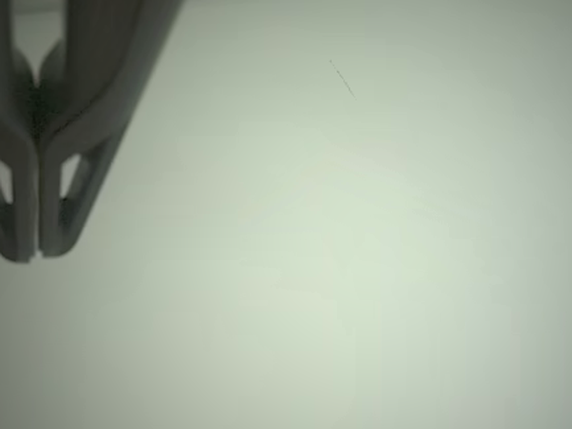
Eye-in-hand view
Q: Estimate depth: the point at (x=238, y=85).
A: 834 millimetres.
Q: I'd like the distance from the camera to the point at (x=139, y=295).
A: 614 millimetres.
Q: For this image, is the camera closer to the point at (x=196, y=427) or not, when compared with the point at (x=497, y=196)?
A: Yes.
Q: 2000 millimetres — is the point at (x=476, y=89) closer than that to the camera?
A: Yes.
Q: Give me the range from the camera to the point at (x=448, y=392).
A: 613 millimetres.
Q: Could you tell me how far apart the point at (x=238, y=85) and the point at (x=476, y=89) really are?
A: 277 millimetres.
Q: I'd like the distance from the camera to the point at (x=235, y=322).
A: 617 millimetres.
